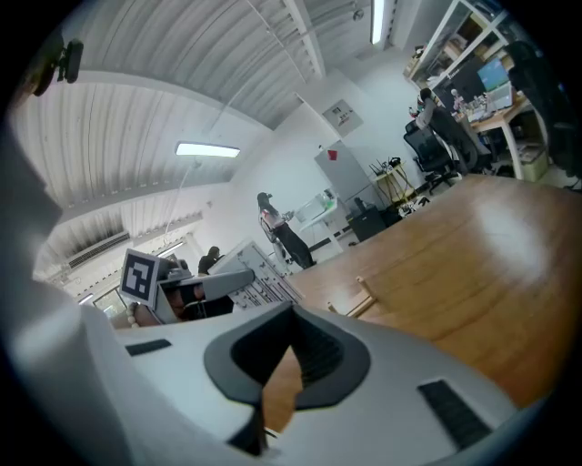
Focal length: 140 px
> How far away does the point at pixel 361,297 sit from the point where this was shot in m?
I'd estimate 0.29 metres.
> The spot at 376,119 is how far from the camera in m?
The camera is 1.72 metres from the spot at 376,119.
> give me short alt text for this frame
Gripper's-eye view of a workshop
> Let me know the depth of the spot at 309,170. Report lengths in m.
Approximately 2.60 metres.
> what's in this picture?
A tilted fisheye view from a gripper over a wooden table, with a few people, desks and office chairs in a white-walled workshop with a corrugated ceiling.
